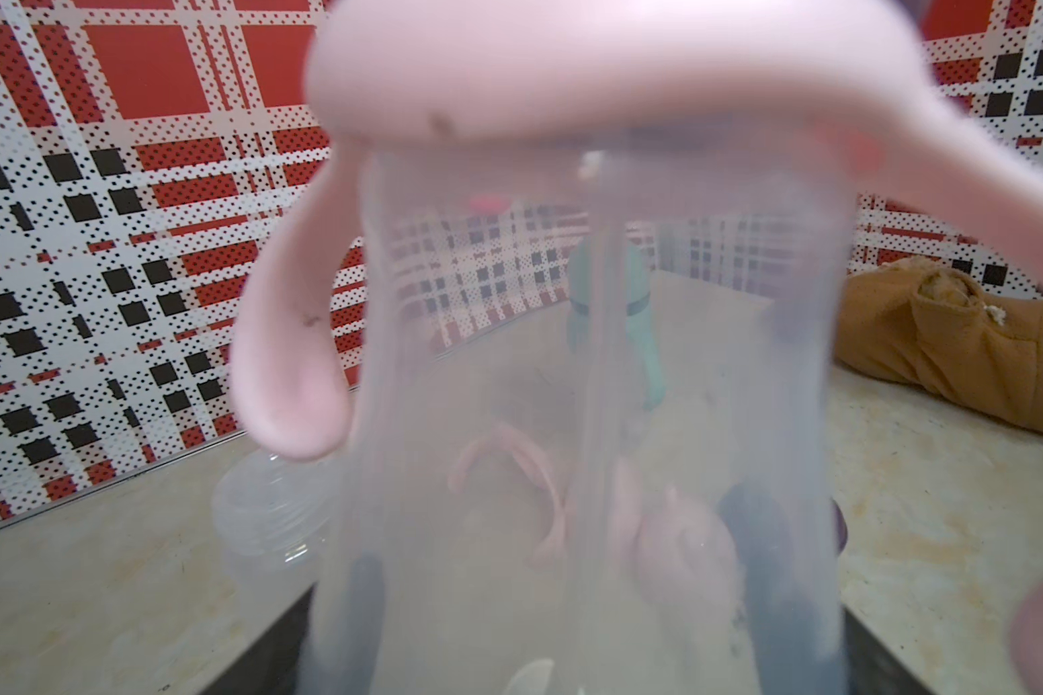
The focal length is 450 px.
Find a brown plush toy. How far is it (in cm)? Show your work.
Location: (1001, 354)
Edges: (964, 406), (1002, 297)
Size in pixels = √((1002 - 964)² + (406 - 297)²) = 115 px
Real size ≈ 9.0 cm
Depth = focal length × real size / size in pixels = 450 × 9.0 / 115 = 35.2 cm
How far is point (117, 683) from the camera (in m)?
0.27
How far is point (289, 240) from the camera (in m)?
0.06
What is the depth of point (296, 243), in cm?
6.3
